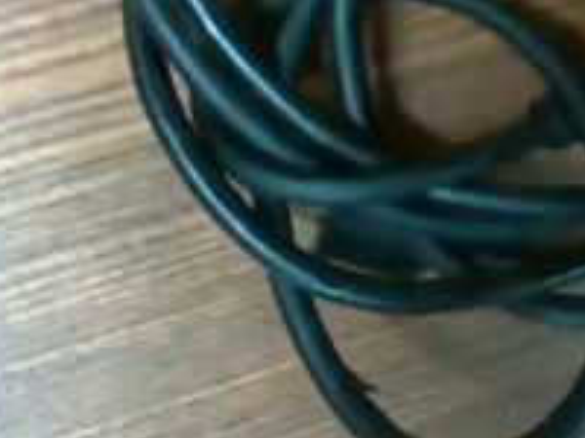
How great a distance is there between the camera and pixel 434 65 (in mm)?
168

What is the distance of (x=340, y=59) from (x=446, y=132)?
0.024m

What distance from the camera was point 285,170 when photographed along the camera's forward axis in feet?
0.523

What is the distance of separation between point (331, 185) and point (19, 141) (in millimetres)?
52

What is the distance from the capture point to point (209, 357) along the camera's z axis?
0.569ft

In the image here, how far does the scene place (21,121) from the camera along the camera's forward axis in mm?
164

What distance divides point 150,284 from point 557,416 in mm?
74

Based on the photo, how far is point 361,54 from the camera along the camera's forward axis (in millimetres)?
161

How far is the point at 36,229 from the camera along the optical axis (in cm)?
16.7

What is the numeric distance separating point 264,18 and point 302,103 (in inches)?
0.69

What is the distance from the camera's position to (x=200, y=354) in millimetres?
173

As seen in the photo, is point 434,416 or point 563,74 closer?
point 563,74

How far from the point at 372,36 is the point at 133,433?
8.2 centimetres

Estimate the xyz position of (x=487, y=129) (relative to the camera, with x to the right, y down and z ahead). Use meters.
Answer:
(0.036, -0.016, 0.170)

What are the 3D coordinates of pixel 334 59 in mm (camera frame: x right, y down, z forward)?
(8, -27, 161)

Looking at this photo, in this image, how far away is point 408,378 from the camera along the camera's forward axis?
17.7 cm

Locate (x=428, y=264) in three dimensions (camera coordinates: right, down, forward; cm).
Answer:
(2.5, 0.8, 16.9)

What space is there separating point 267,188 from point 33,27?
0.046m

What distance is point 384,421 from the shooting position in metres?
0.173
